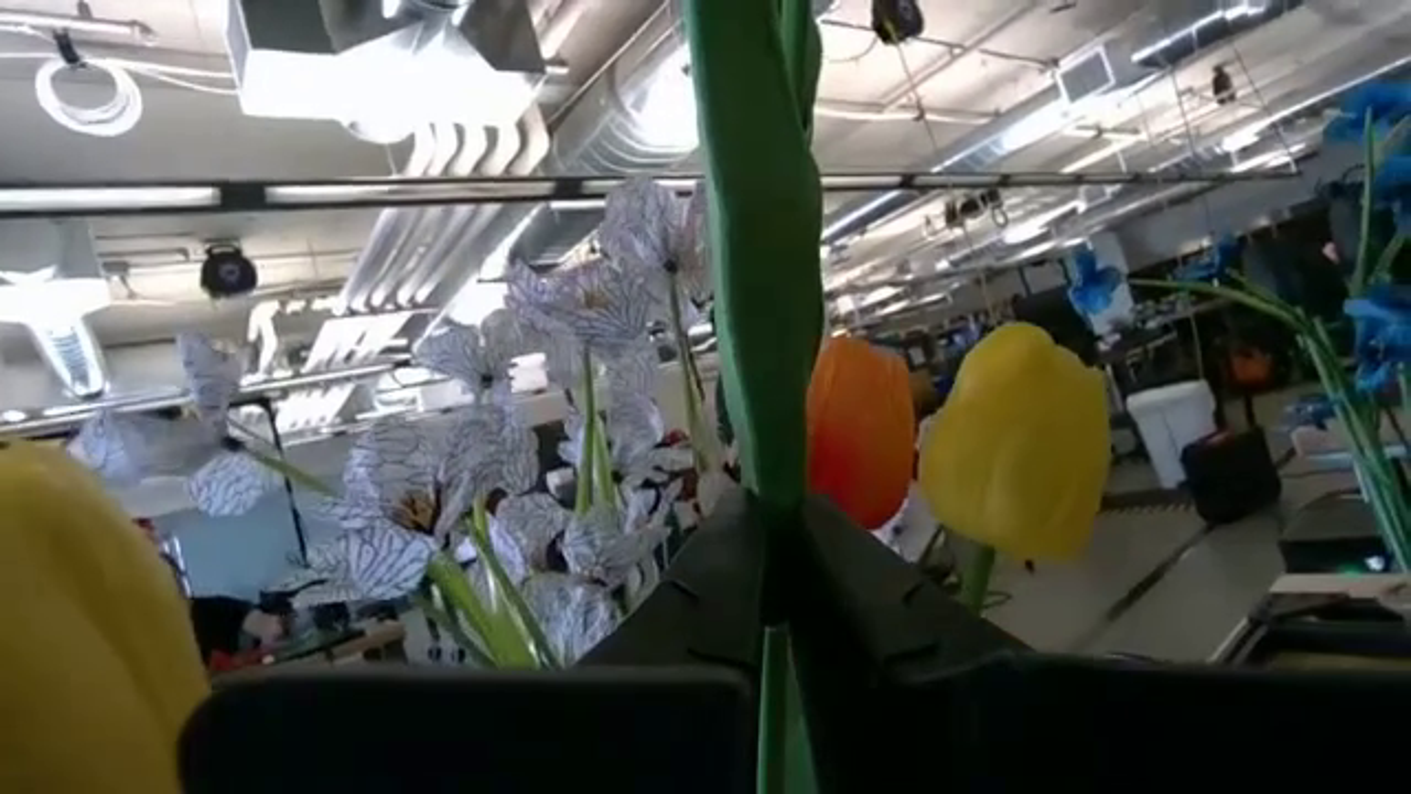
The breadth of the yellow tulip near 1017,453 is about 3.7 cm.
